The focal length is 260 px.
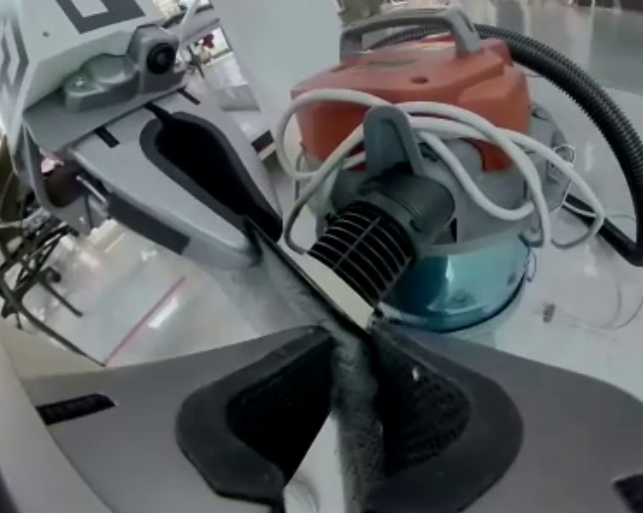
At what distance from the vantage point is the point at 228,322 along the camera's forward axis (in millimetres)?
644

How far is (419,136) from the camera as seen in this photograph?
137 millimetres

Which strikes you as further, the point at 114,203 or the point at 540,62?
the point at 540,62

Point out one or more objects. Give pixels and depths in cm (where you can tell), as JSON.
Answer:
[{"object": "red vacuum cleaner", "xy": [431, 98], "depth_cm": 13.2}, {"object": "black hose", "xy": [628, 166]}]

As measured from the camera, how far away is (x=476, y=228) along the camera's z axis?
173mm

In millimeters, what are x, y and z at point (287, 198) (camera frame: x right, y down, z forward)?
(-118, -191, 861)

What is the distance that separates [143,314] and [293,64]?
0.871 metres

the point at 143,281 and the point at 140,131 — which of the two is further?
the point at 143,281

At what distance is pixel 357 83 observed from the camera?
0.157 meters

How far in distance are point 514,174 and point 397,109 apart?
11.8 cm

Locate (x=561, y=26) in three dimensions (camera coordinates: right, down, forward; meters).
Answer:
(1.001, -0.913, 0.535)

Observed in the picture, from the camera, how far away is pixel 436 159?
0.147 m

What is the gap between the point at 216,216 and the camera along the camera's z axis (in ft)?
0.421

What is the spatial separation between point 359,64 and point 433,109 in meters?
0.114

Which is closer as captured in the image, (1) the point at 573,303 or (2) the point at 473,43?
(2) the point at 473,43

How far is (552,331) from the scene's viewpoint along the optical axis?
13.89 inches

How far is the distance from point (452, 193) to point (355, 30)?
19.7cm

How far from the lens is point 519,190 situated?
16.5 cm
